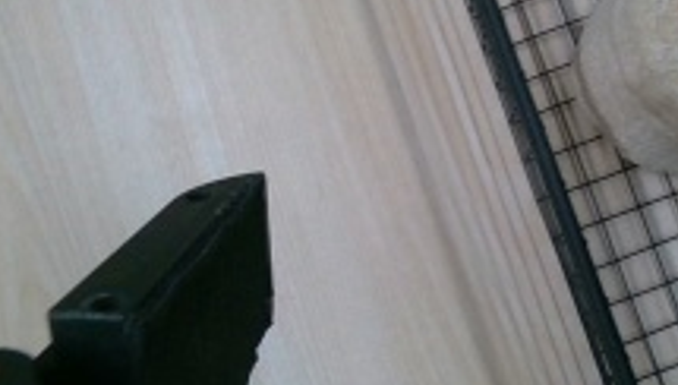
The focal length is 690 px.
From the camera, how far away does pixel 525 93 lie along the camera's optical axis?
0.478 feet

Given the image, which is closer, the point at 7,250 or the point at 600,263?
the point at 600,263

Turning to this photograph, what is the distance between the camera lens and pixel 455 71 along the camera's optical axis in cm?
23.0

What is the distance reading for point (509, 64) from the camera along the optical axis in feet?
0.483

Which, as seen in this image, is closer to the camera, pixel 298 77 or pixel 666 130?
pixel 666 130

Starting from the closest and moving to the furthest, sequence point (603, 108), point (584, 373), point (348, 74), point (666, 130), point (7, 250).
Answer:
point (666, 130)
point (603, 108)
point (584, 373)
point (348, 74)
point (7, 250)

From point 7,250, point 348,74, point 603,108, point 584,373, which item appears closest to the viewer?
point 603,108

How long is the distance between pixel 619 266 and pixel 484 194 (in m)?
0.051

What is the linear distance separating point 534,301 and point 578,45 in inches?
3.33

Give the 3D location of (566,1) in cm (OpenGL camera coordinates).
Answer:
(7.8, 6.5, -22.3)

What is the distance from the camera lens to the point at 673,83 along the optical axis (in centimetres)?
14.3

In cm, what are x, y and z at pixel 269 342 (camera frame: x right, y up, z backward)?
(-2.2, -5.0, -23.8)

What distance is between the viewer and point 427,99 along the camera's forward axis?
232 millimetres

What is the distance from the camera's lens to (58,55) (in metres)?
0.260

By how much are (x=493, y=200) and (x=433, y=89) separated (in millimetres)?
43

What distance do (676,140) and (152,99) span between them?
174 mm

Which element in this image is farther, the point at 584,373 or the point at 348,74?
the point at 348,74

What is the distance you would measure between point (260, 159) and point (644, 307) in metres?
0.138

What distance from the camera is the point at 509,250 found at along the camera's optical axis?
224mm

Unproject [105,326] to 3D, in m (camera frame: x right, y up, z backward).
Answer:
(-0.020, -0.012, -0.066)

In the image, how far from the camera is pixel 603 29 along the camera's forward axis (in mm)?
172

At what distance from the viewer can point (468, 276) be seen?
0.741 feet

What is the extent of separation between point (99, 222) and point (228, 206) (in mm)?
178
